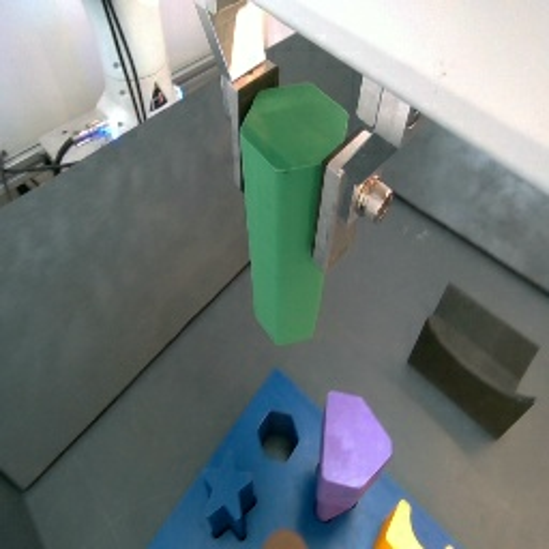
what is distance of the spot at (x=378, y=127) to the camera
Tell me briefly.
Somewhere near 4.1 inches.
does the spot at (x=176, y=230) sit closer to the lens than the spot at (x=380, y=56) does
No
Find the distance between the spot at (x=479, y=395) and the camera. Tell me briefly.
Approximately 15.4 inches.
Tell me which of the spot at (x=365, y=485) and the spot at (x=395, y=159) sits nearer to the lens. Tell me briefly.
It's the spot at (x=365, y=485).
